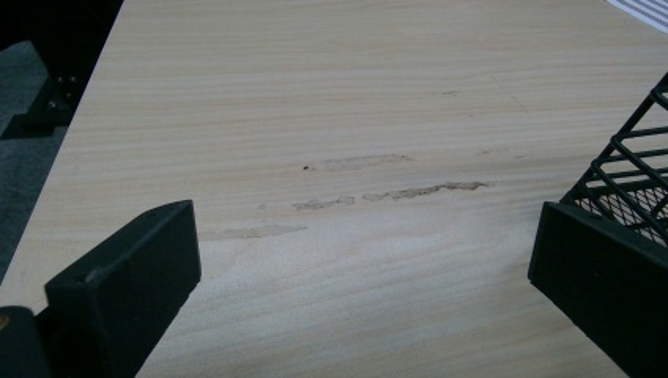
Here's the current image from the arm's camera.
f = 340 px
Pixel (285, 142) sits 193 millimeters from the camera.
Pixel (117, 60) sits 236 millimeters from the camera.
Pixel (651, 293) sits 63 millimeters from the camera.
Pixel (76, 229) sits 148 millimeters from the camera.
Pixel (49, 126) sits 1089 millimeters from the camera.
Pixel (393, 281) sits 142 millimeters from the camera.
